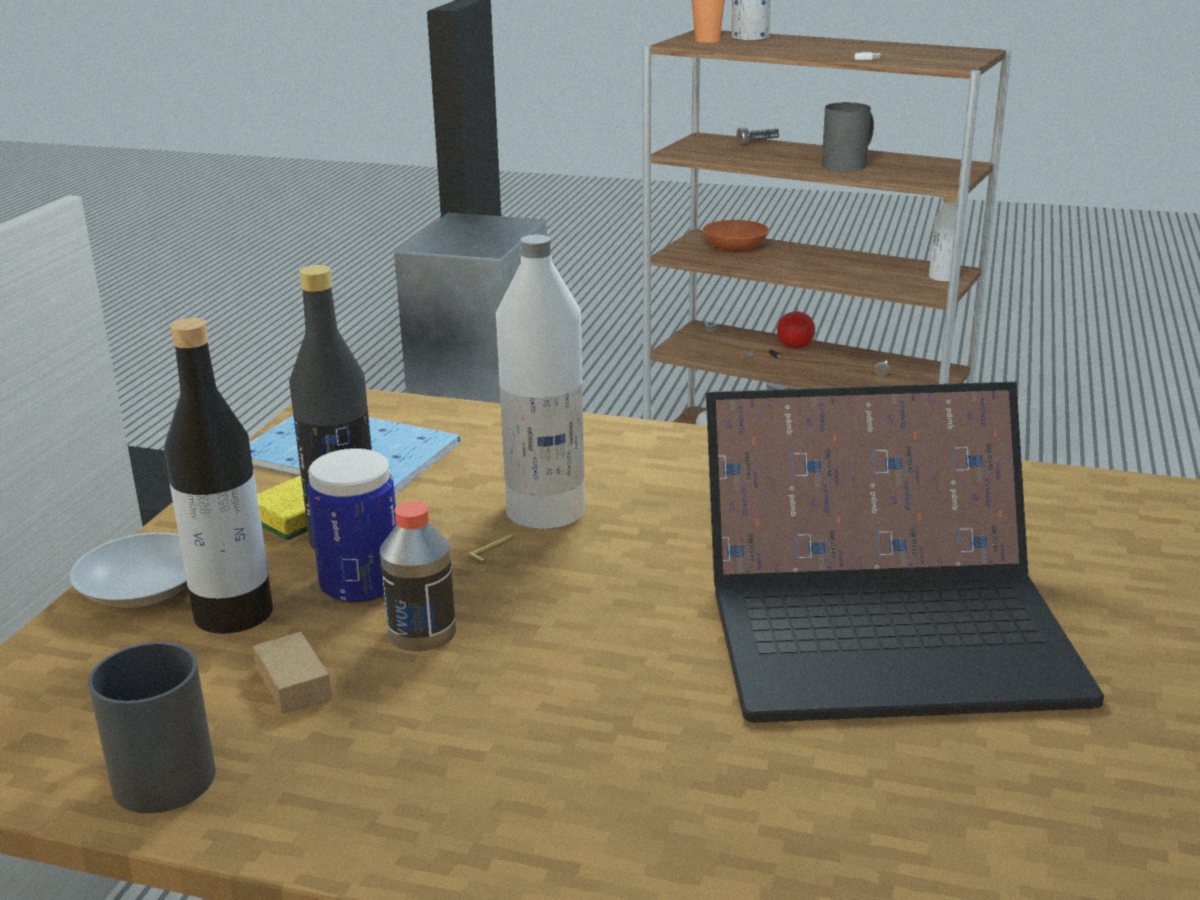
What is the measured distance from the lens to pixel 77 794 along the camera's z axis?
1.098m

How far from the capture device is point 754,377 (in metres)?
2.776

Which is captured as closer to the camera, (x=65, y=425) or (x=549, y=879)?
(x=549, y=879)

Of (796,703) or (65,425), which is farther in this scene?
(65,425)

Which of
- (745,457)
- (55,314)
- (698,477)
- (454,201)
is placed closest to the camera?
(745,457)

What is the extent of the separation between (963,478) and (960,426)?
0.052 metres

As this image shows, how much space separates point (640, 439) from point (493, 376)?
1.567 meters

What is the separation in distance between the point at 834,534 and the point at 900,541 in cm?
6.6

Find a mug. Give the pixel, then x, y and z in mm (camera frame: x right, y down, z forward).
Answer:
(154, 730), at (-341, 215, 1044)

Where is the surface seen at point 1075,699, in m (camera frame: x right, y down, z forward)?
(0.409, 0.214, 1.172)

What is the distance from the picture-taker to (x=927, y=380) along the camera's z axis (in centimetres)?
272.9

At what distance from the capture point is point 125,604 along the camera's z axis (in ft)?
4.317

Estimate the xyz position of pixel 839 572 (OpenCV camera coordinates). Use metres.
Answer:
(0.237, 0.121, 1.352)

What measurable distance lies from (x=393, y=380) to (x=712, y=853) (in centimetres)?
297.6

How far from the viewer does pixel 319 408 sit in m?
1.360

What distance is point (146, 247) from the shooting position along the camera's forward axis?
5.050m

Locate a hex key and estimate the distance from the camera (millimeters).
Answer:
[487, 548], 1435 millimeters

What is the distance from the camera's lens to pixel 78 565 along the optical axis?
1.368 m

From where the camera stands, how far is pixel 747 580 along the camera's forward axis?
134.9cm
